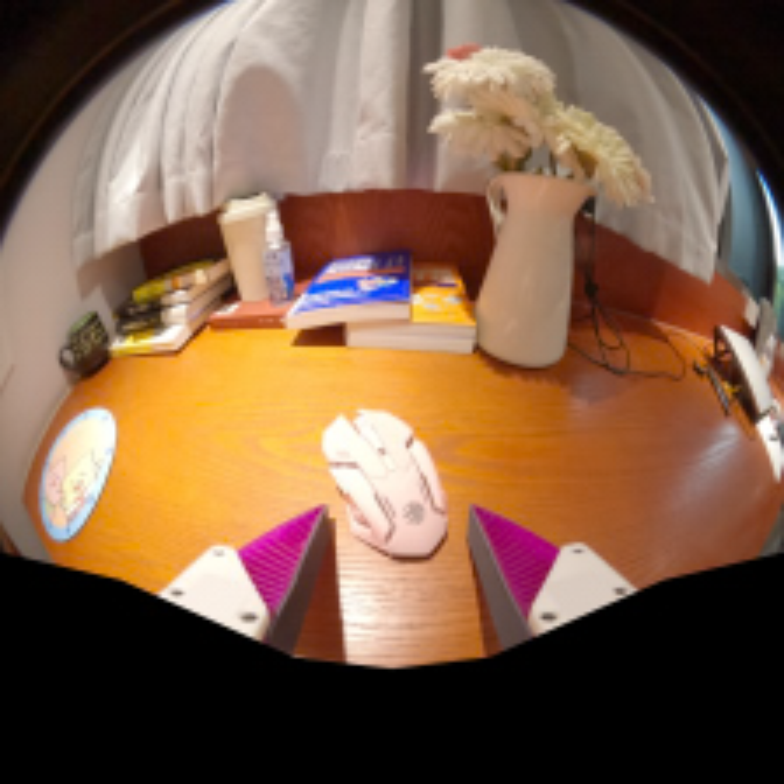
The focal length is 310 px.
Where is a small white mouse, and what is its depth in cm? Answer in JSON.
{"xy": [386, 481], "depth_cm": 18.0}
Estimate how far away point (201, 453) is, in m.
0.237
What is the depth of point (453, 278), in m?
0.432
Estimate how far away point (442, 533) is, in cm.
17.5
